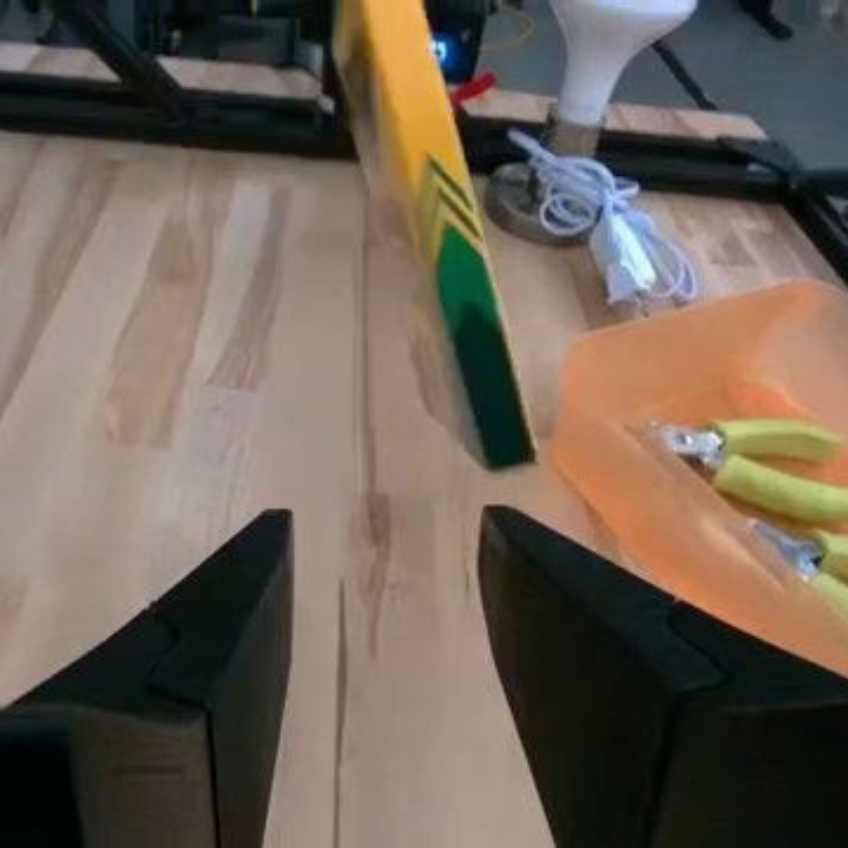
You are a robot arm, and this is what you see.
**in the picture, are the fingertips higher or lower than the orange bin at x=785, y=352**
The fingertips are lower in the picture.

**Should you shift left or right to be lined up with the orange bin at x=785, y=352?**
It's right for the orange bin at x=785, y=352.

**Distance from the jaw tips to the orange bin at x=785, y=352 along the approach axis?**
Estimated 32.7 centimeters.

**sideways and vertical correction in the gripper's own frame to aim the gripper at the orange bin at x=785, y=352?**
Shift 25.1 centimeters right and 6.4 centimeters down.

